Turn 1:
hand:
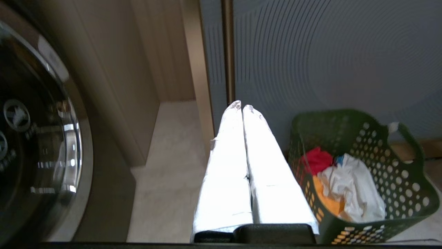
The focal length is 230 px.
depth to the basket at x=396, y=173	0.62 meters
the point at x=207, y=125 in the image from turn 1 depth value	0.75 meters
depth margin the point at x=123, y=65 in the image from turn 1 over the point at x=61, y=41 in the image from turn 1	0.24 meters
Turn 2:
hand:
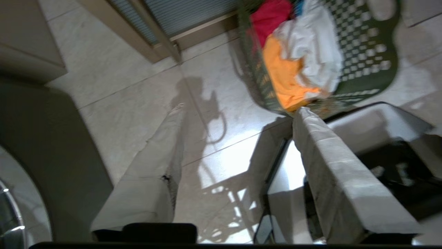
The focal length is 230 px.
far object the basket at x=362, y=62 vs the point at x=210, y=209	The point at x=210, y=209
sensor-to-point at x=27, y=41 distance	0.76 meters
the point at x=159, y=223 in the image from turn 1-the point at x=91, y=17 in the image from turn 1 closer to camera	The point at x=91, y=17 in the image from turn 1
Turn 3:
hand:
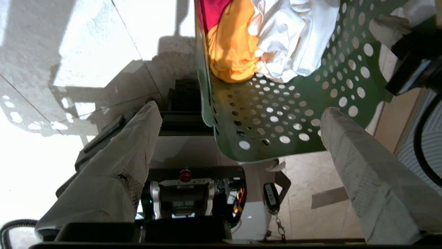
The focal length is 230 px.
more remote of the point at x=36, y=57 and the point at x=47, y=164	The point at x=47, y=164
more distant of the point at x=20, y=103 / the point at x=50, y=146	The point at x=50, y=146
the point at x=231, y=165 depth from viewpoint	0.52 meters
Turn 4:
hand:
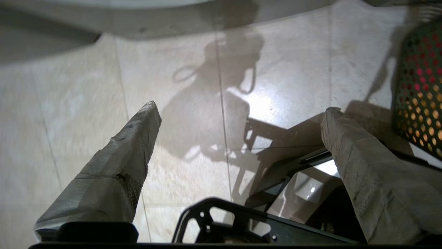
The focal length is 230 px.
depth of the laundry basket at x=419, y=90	0.55 meters
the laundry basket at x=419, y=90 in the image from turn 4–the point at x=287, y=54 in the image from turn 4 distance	0.34 meters
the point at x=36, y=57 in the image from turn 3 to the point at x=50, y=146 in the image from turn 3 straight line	0.31 meters
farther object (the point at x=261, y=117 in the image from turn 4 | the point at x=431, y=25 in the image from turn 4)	The point at x=261, y=117 in the image from turn 4
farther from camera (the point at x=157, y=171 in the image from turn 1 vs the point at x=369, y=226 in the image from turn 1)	The point at x=157, y=171 in the image from turn 1
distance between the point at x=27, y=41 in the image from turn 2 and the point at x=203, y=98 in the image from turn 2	0.62 meters
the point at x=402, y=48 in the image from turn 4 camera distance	0.63 meters
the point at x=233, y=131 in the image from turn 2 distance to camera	0.81 meters
